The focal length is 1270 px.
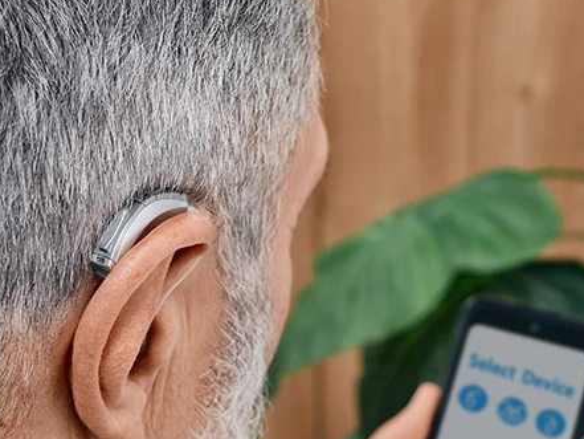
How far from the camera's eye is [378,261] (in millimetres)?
1096

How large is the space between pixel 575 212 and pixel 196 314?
1.20 meters

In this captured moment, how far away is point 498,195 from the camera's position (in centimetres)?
112

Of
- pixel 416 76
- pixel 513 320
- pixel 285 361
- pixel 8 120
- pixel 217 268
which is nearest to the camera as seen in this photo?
pixel 8 120

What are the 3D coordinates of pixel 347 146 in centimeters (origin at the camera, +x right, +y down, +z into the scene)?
(7, -9, 157)

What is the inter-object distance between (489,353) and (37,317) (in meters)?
0.37

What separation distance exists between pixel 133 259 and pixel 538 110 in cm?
119

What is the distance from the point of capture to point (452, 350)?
791mm

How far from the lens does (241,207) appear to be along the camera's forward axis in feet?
1.84

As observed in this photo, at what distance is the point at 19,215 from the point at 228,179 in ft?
0.33

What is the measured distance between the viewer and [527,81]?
1597 mm

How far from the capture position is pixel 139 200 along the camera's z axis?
0.51m

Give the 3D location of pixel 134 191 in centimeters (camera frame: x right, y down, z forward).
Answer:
(-6, -1, 51)

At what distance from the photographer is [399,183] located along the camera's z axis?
1606 millimetres

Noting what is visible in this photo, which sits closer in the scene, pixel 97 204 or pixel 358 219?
pixel 97 204

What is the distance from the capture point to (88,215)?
496mm

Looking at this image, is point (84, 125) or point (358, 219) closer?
point (84, 125)

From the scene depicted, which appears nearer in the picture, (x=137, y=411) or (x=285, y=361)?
(x=137, y=411)

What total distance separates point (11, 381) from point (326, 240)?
1.13 meters

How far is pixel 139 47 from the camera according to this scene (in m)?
0.50

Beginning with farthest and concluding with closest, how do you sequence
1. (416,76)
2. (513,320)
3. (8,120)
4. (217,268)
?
(416,76), (513,320), (217,268), (8,120)

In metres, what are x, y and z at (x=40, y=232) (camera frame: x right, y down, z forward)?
(-0.09, 0.01, 0.49)

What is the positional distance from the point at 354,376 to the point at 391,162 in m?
0.30
